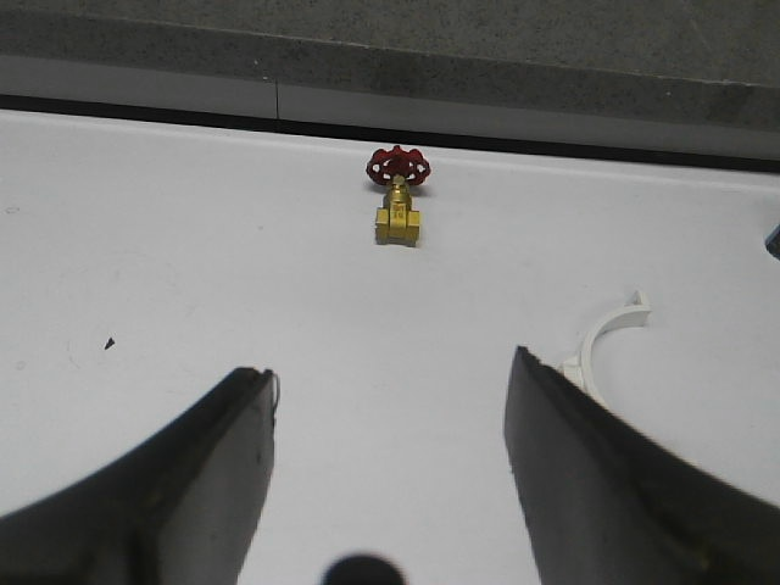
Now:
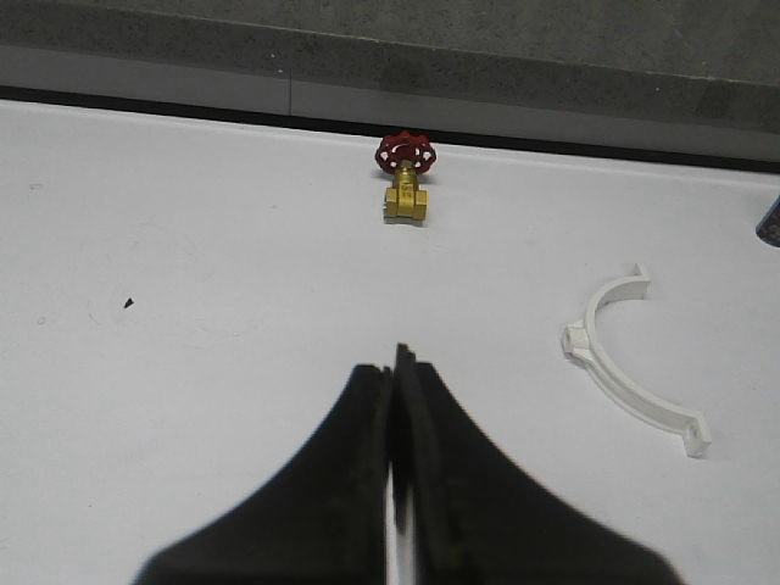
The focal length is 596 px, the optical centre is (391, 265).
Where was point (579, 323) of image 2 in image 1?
[574, 360]
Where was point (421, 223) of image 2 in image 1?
[413, 244]
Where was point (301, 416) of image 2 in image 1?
[285, 470]
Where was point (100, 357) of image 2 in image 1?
[80, 408]
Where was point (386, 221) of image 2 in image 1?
[378, 242]
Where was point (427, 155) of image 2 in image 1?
[420, 168]
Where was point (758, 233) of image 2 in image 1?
[768, 246]
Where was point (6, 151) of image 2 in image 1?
out of view
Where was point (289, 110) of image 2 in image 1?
[277, 114]
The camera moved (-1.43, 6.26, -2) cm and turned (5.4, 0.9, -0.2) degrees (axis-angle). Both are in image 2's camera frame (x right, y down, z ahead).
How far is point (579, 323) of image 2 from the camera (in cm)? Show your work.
Match in image 1: (574, 360)
Lens distortion: small
With the camera's turn undone = (574, 360) rotated by (-5.4, -0.9, 0.2) degrees = (567, 419)
Disparity in y = 419 - 323 = 96 px
Pixels from centre = 419 - 265 = 154 px
Depth = (focal length · move down - pixels from centre · move ahead) / disparity = (596 · 6.26 - 154 · (-2)) / 96 = (3730.96 - (-308)) / 96 = 4038.96 / 96 = 42.1 cm
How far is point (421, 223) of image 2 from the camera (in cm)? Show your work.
Match in image 1: (413, 244)
Lens distortion: small
With the camera's turn undone = (413, 244) rotated by (-5.4, -0.9, 0.2) degrees = (404, 300)
Disparity in y = 300 - 223 = 77 px
Pixels from centre = 300 - 265 = 35 px
Depth = (focal length · move down - pixels from centre · move ahead) / disparity = (596 · 6.26 - 35 · (-2)) / 77 = (3730.96 - (-70)) / 77 = 3800.96 / 77 = 49.4 cm
